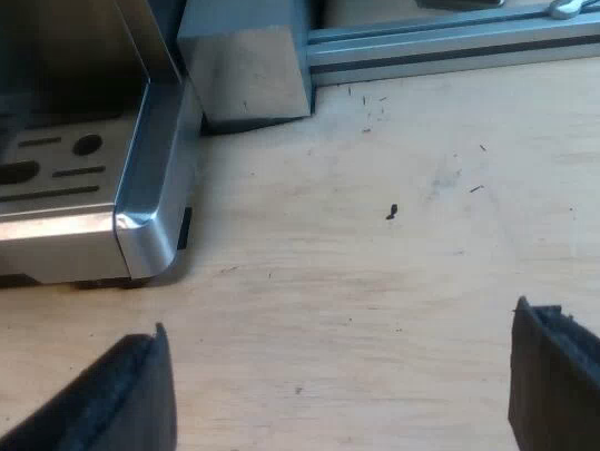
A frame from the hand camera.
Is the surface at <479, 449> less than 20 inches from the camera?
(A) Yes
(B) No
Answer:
A
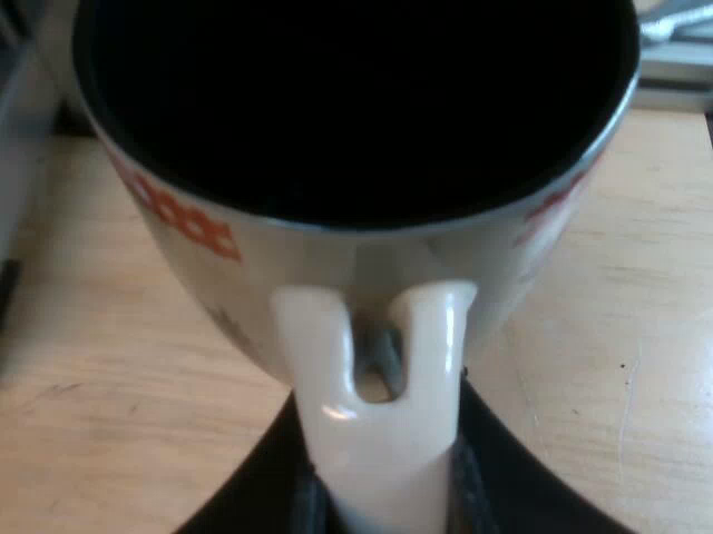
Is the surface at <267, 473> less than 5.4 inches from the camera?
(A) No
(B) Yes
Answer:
B
